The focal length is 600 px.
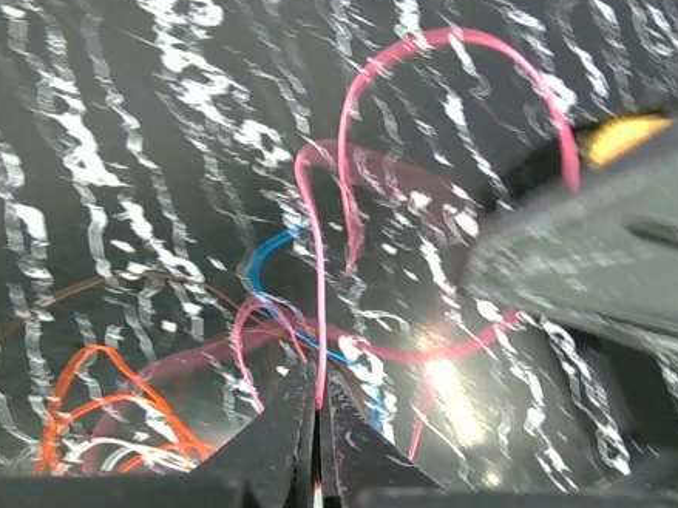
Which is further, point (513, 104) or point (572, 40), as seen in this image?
point (572, 40)

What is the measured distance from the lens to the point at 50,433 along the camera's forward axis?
38.8 cm

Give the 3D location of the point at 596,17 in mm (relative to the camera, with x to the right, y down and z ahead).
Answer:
(274, -250, 662)

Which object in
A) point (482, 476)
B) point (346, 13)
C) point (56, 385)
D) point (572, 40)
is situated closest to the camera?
point (56, 385)

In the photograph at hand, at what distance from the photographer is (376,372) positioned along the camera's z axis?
0.471 meters

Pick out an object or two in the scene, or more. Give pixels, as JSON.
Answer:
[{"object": "thin pink cable", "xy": [454, 37]}]

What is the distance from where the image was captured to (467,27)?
601 millimetres

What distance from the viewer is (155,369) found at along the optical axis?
0.421 m

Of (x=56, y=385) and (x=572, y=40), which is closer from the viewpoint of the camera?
(x=56, y=385)

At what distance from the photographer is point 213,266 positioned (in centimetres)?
45.6

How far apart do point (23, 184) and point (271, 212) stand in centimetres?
18.0

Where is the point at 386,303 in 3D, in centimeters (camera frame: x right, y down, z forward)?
(3.9, 4.1, 49.1)

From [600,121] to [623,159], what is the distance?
45.1 cm

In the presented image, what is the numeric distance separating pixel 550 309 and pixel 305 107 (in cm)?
41.9

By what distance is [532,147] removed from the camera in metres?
0.584

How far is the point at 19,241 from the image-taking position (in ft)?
1.371

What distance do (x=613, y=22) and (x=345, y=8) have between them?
0.310 m

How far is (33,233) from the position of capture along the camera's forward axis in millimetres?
422
